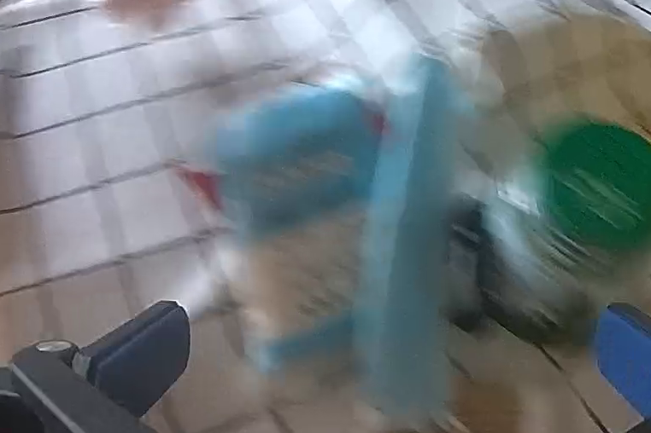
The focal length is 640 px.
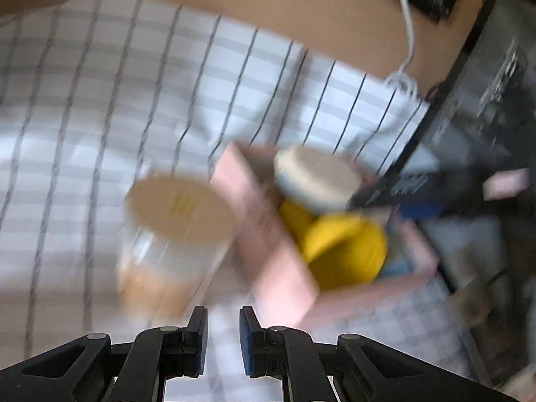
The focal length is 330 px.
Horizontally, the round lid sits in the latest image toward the left.
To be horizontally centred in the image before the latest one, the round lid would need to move left.
